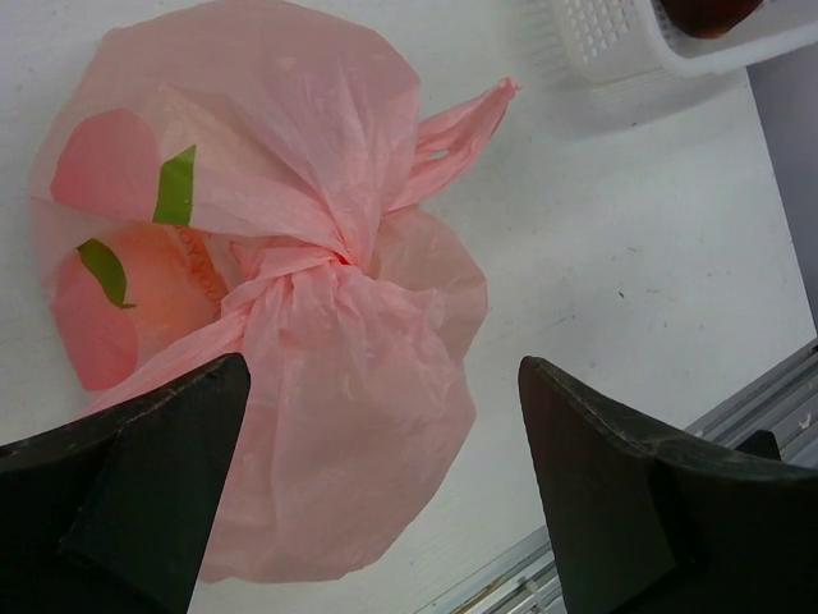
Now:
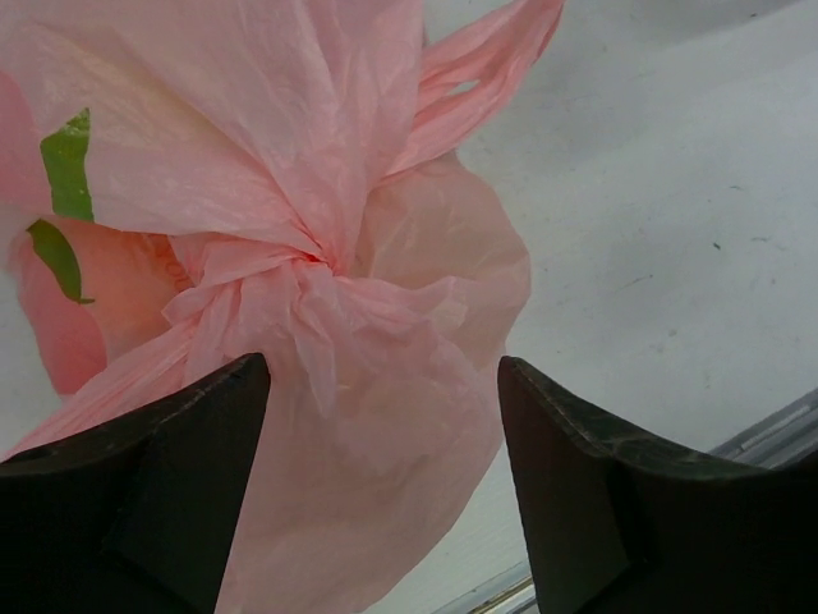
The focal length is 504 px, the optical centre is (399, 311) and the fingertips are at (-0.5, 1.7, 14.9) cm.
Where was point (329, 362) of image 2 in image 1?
[361, 334]
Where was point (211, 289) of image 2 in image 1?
[266, 281]
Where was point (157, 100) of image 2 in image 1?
[245, 143]
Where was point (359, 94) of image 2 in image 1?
[379, 150]
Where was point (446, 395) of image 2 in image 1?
[435, 374]
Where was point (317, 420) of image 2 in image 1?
[352, 379]
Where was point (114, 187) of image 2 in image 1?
[214, 198]
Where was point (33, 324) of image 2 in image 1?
[62, 332]
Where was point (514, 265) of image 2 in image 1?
[475, 288]
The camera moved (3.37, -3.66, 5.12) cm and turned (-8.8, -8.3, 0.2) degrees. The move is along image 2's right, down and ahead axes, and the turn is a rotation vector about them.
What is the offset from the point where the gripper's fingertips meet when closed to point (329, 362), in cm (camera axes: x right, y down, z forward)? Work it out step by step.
Match in image 1: (361, 334)
Lens distortion: small
Corrected for the turn = (361, 334) rotated by (8.8, 8.3, -0.2) degrees = (434, 256)
Shift in y = 256 - 362 = -106 px
Pixels from centre = 256 - 311 = -55 px
Depth = (focal length * move down - pixels from centre * move ahead) / shift = (504 * (-3.66) - (-55) * 5.12) / (-106) = (-1844.64 - (-281.6)) / (-106) = -1563.04 / (-106) = 14.7 cm
Right of the camera = (x - centre x) * depth / focal length = (329 - 399) * 14.7 / 504 = -2.0 cm
Down from the camera = (y - centre y) * depth / focal length = (362 - 311) * 14.7 / 504 = 1.5 cm
From the fingertips = (right, down, depth) - fingertips = (-2.0, 1.5, 14.7) - (-0.5, 1.7, 14.9) = (-1.5, -0.2, -0.2) cm
Between the fingers? yes
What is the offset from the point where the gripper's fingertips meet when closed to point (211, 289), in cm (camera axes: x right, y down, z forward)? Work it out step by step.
Match in image 1: (266, 281)
Lens distortion: small
Corrected for the turn = (266, 281) rotated by (8.8, 8.3, -0.2) degrees = (340, 204)
Shift in x = 340 - 211 = 129 px
Pixels from centre = 340 - 399 = -59 px
Depth = (focal length * move right - pixels from centre * move ahead) / shift = (504 * 3.37 - (-59) * 5.12) / 129 = (1698.48 - (-302.08)) / 129 = 2000.56 / 129 = 15.5 cm
Right of the camera = (x - centre x) * depth / focal length = (211 - 399) * 15.5 / 504 = -5.8 cm
Down from the camera = (y - centre y) * depth / focal length = (289 - 311) * 15.5 / 504 = -0.7 cm
From the fingertips = (right, down, depth) - fingertips = (-5.8, -0.7, 15.5) - (-0.5, 1.7, 14.9) = (-5.3, -2.4, 0.6) cm
Between the fingers? no
